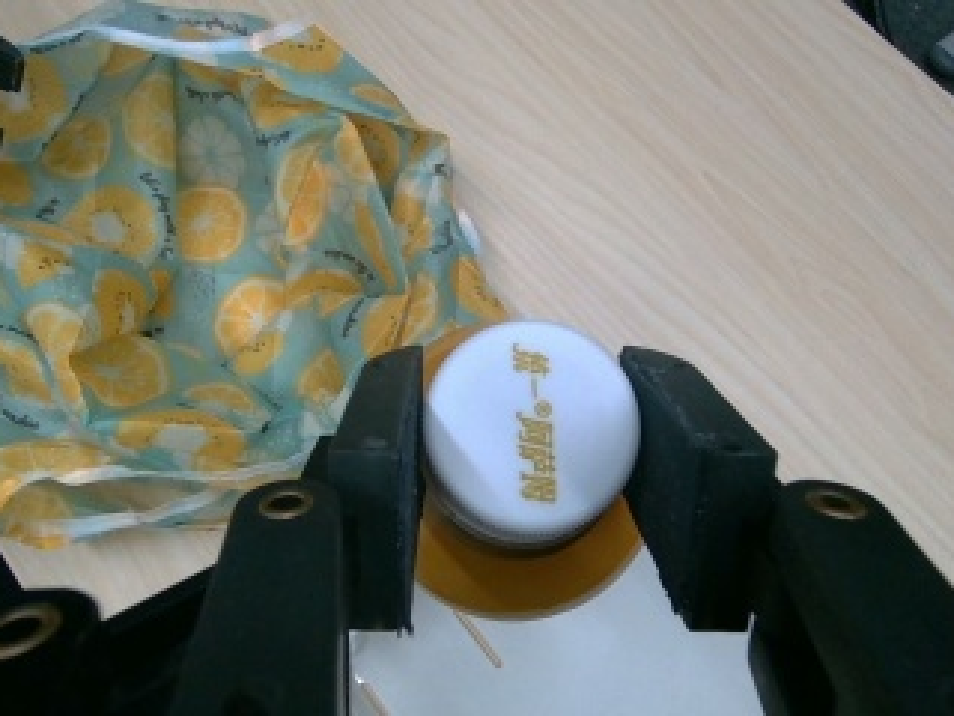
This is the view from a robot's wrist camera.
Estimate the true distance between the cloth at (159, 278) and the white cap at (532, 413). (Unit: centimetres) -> 28.7
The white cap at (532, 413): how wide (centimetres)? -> 3.0
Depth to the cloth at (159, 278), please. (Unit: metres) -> 0.323
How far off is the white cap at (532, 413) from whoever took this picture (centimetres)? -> 9.1
